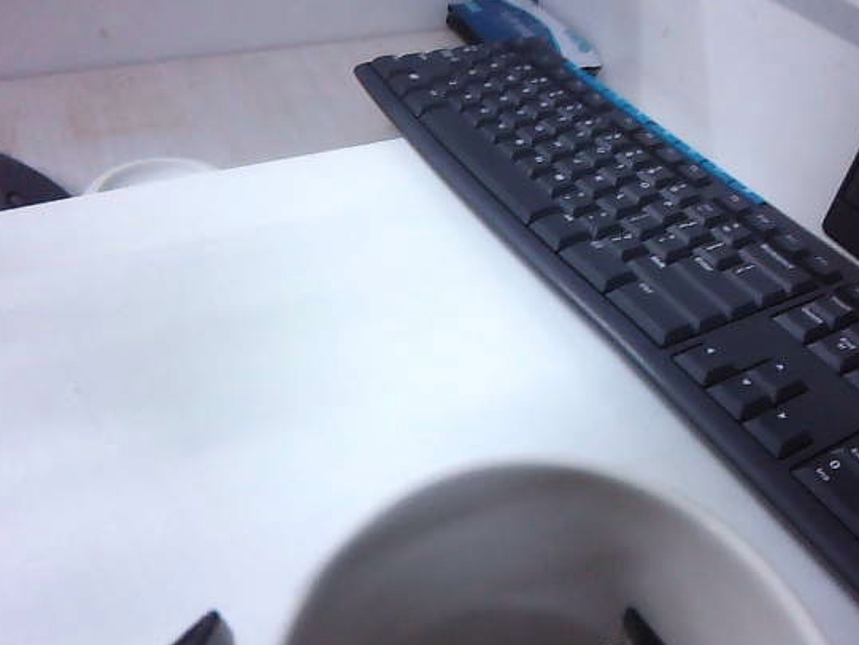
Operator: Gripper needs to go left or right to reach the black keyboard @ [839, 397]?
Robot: right
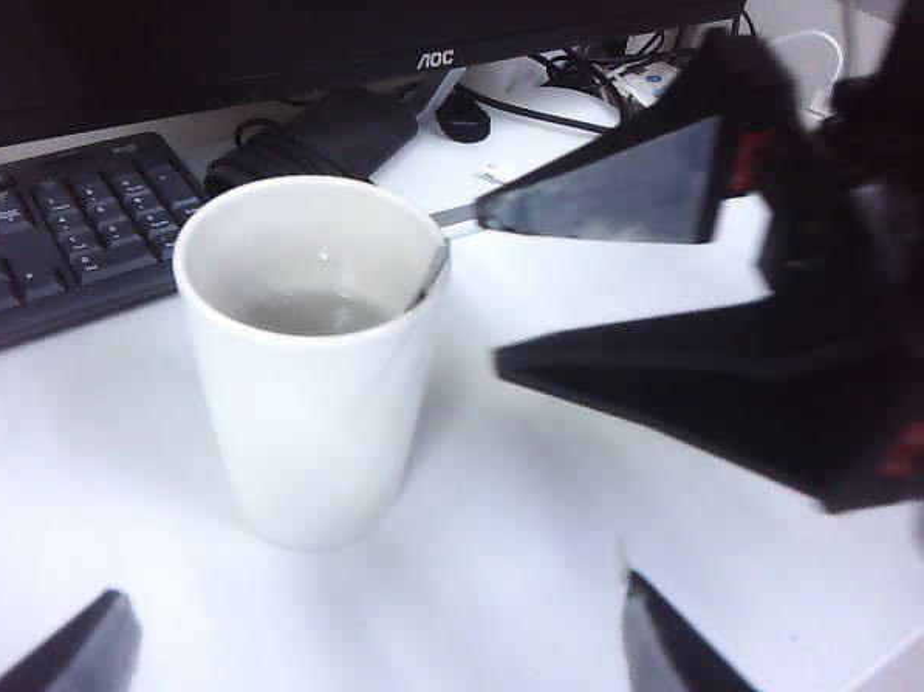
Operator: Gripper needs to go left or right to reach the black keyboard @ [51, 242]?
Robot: left
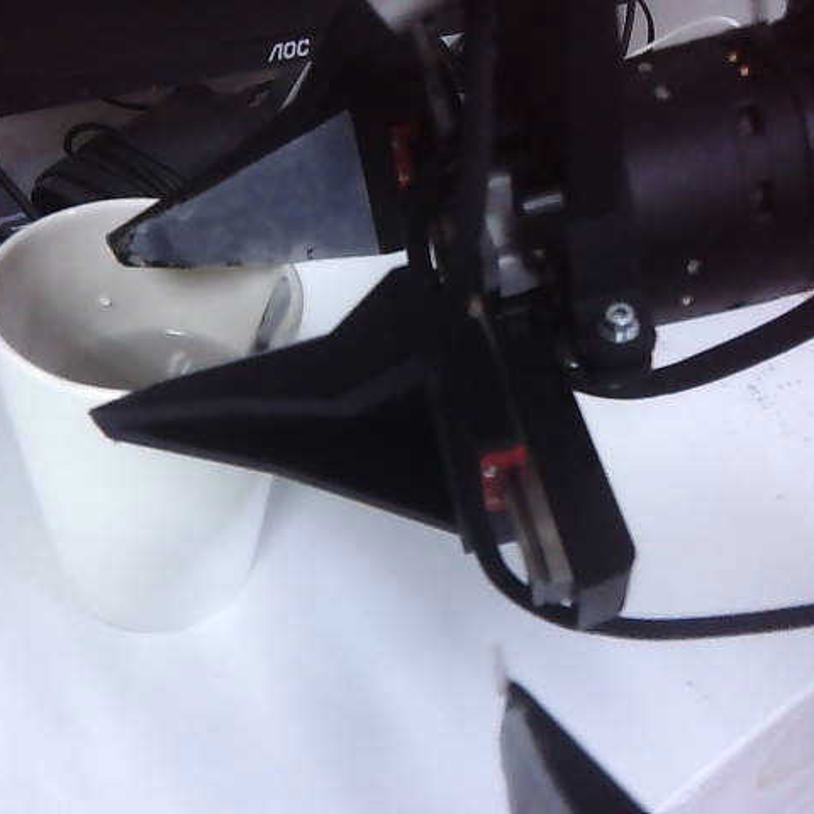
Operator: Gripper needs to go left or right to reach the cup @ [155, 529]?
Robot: left
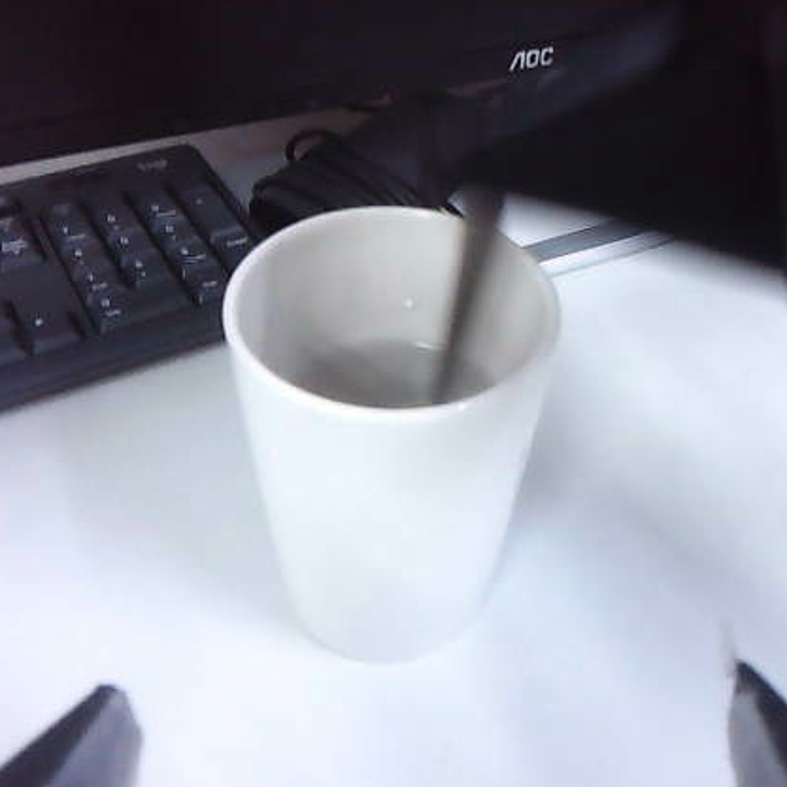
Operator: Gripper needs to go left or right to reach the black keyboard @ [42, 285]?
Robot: left
